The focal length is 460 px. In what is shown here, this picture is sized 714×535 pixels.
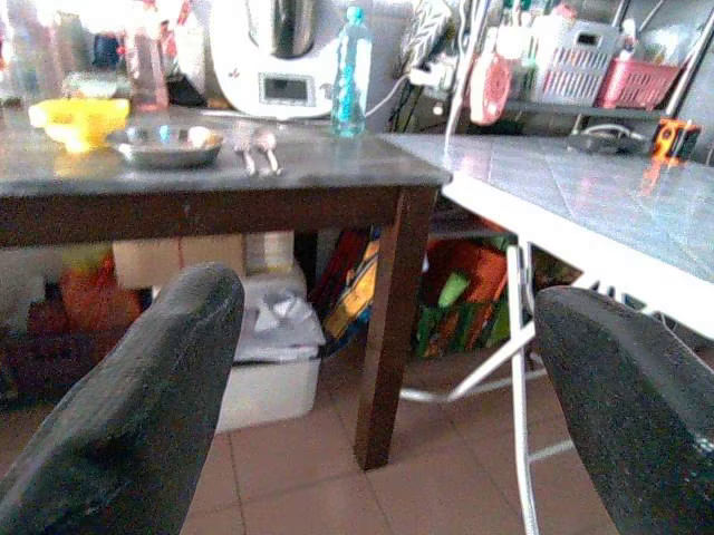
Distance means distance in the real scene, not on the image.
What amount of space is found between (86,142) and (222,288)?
0.685 meters

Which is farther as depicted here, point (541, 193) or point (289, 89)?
point (289, 89)

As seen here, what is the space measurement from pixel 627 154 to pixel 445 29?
0.536 m

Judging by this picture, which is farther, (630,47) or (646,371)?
(630,47)

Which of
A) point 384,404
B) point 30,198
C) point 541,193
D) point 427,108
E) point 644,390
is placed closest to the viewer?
point 644,390

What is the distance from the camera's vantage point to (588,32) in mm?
1084

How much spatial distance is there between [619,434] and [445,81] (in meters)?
1.153

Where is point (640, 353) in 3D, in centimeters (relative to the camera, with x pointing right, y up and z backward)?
(4.5, -1.4, -7.2)

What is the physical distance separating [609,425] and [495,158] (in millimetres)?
854

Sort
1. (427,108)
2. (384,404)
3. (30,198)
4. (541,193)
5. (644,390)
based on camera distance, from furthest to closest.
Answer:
1. (427,108)
2. (384,404)
3. (541,193)
4. (30,198)
5. (644,390)

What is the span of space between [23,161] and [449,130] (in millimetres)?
843

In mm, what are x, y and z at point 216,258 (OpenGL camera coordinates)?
(-365, 24, -1156)

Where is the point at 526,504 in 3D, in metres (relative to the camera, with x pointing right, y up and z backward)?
(0.331, -0.472, -0.897)

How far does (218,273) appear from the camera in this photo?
0.093 metres

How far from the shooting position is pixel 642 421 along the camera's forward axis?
0.068 meters

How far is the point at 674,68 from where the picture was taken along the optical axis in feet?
4.120

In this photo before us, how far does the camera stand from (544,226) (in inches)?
22.79

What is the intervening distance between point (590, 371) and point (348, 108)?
2.898 feet

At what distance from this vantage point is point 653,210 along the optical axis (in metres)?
0.643

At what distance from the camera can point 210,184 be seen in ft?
1.958

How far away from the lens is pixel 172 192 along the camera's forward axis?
0.596 m

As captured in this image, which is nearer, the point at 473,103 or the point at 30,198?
the point at 30,198

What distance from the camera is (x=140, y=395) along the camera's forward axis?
6.0 cm
